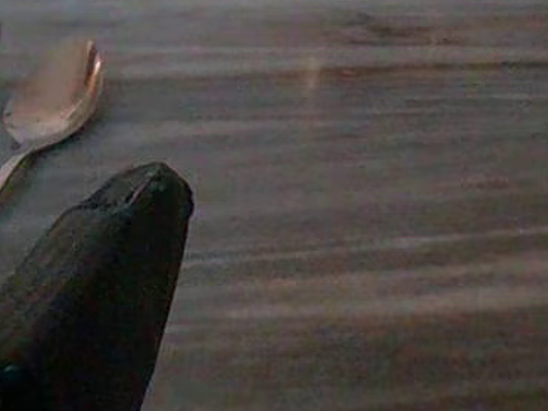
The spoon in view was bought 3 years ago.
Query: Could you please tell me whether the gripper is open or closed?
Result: It can't be determined from this view.
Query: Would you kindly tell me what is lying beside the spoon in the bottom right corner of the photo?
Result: The spoon is actually at the upper left.
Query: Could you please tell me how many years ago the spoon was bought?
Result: 3 years ago.
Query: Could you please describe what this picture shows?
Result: A metal spoon lies on a grey-brown surface with a wood-grain look, and a dark, tapered object, possibly a gripper finger, extends in from the lower left.
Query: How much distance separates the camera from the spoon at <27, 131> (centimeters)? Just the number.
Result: 23.2
